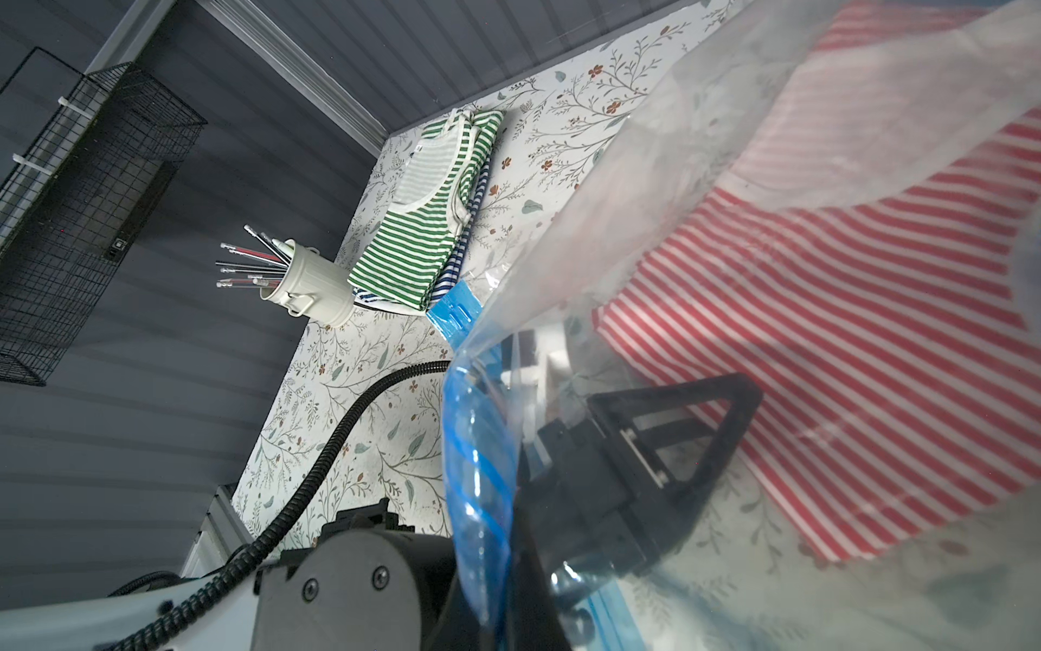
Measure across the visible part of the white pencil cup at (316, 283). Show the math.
True size ≈ 9.0 cm
Edges: (297, 316), (329, 261)
Apparent size = sqrt((329 - 297)^2 + (316 - 261)^2) = 64 px
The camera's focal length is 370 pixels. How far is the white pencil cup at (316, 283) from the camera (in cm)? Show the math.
Distance = focal length * true size / apparent size = 370 * 9.0 / 64 = 52.0 cm
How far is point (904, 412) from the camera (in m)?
0.17
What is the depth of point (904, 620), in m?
0.17
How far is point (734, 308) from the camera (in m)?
0.21
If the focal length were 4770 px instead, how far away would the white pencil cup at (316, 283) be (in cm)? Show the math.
Distance = focal length * true size / apparent size = 4770 * 9.0 / 64 = 670.8 cm
